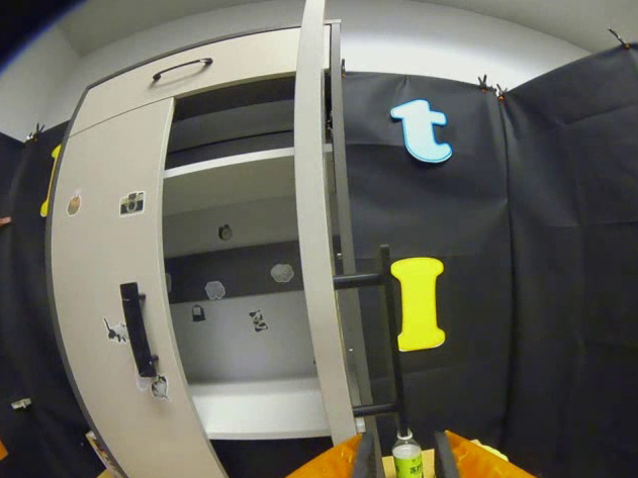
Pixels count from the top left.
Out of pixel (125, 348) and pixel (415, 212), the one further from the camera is pixel (415, 212).
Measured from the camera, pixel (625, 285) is 20 inches away.
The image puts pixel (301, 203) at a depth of 6 inches.
